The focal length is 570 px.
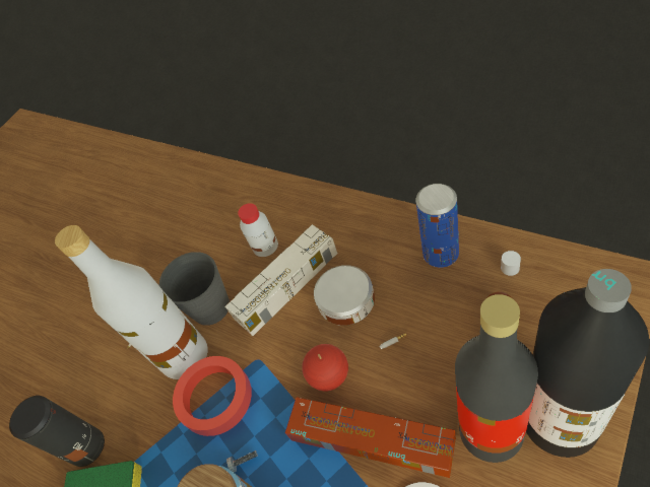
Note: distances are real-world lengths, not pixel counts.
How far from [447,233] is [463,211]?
1.22 meters

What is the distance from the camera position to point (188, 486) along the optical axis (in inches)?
24.61

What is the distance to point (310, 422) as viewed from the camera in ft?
2.31

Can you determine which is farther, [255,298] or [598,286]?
[255,298]

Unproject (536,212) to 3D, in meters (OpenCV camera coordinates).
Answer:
(0.701, -0.103, 1.875)

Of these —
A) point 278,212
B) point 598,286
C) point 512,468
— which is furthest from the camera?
point 278,212

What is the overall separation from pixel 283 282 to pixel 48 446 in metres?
0.36

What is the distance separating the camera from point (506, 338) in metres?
0.46

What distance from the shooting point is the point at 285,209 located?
3.164 feet

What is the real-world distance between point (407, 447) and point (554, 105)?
6.003ft

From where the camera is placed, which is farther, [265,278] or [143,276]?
[265,278]

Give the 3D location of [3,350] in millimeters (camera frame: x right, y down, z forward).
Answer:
(-520, 173, 916)

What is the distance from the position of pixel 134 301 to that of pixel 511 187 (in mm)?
1576

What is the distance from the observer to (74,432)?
720 mm

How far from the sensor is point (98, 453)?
2.516 ft

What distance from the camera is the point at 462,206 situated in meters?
1.95

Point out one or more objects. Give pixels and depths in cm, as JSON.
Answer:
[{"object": "bottle", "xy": [257, 230], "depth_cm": 86.3}, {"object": "box", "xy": [373, 436], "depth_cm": 67.7}, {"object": "can", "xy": [438, 224], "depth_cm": 74.6}]

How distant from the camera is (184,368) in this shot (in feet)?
2.62
